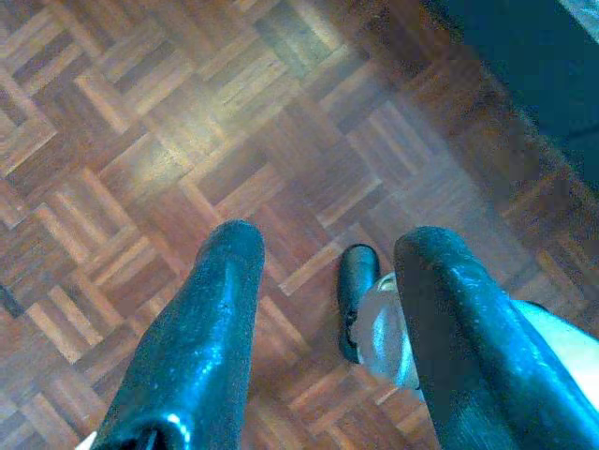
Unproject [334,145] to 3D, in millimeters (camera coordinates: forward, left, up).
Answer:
(660, -61, 134)

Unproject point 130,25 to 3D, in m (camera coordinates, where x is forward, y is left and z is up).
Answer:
(0.662, 0.296, 0.345)

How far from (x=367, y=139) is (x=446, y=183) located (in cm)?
15.8

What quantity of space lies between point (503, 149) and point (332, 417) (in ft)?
1.81

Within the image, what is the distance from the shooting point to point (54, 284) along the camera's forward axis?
2.216 feet

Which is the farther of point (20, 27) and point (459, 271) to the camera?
point (20, 27)

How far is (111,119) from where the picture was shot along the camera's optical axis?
66.6cm

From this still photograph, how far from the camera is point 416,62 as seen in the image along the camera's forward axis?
653 millimetres

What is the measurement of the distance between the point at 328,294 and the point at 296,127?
0.30 meters

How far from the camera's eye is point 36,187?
671mm

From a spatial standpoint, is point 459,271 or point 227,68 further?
point 227,68

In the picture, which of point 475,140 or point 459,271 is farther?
point 475,140

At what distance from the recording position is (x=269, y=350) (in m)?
0.66

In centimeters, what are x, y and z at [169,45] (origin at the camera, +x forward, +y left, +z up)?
(66.2, 22.7, 31.0)

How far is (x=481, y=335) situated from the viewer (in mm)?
60

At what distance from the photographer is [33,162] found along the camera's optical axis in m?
0.67

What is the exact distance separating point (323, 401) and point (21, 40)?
0.83 metres

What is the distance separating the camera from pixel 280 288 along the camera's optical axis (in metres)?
0.66

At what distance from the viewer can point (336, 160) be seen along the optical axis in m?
0.66

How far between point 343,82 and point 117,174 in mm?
429

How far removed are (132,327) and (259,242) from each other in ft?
2.19
